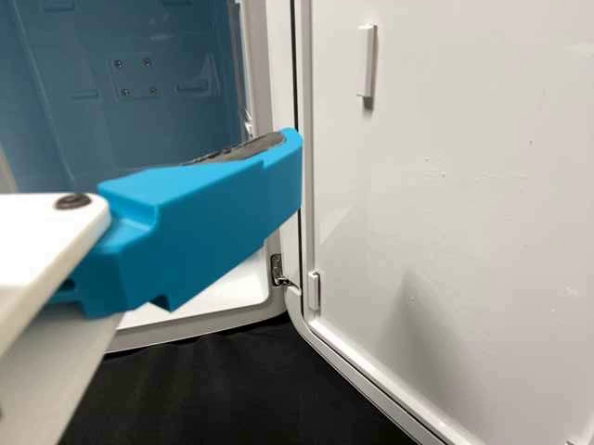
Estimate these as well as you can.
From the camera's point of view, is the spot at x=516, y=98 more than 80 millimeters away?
Yes.
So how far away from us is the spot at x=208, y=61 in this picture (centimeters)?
45.8 centimeters.
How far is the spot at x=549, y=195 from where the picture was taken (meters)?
0.162 meters.
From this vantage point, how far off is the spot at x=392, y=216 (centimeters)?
23.4 centimeters.
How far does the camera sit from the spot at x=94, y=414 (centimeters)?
31.8 centimeters.
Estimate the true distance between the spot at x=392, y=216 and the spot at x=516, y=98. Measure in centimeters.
9.1 centimeters.
